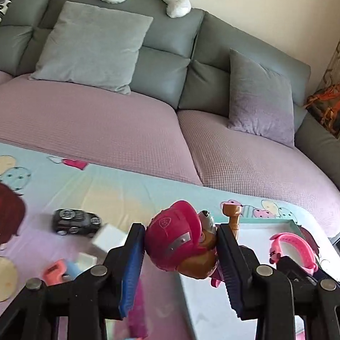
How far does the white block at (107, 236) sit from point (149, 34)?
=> 917 mm.
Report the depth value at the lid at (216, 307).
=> 255 mm.
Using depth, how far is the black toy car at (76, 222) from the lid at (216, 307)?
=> 224 mm.
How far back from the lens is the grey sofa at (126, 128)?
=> 592 mm.
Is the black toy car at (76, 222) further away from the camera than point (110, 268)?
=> Yes.
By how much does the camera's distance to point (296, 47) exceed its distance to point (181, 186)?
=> 727 mm.
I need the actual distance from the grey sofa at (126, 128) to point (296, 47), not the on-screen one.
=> 1387 mm.
